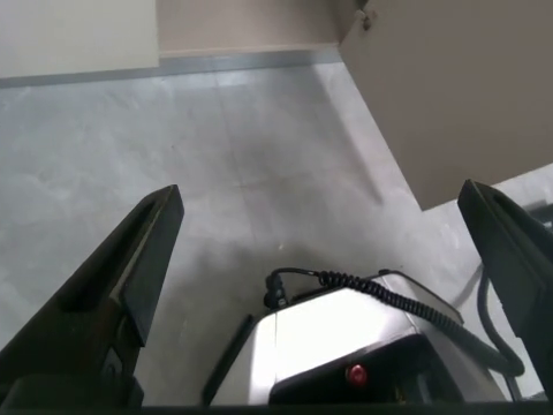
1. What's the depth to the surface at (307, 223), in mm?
787
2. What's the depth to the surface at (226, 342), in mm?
702
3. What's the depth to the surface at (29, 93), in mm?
696
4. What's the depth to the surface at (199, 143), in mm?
763
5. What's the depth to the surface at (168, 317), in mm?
680
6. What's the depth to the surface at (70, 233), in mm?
667
